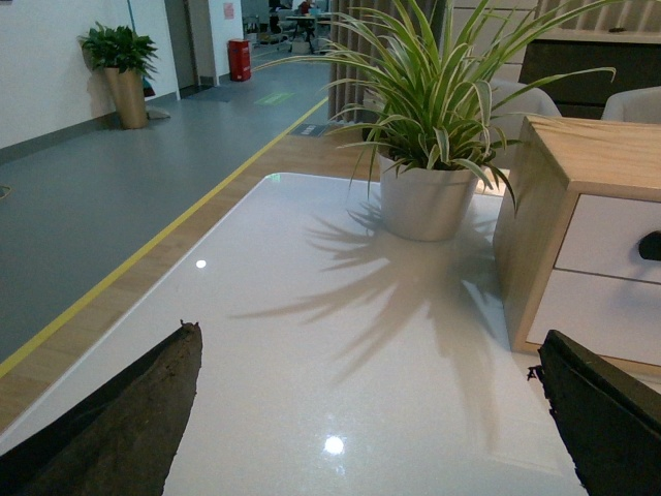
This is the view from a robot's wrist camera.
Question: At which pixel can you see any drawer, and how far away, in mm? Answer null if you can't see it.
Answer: (609,233), 372mm

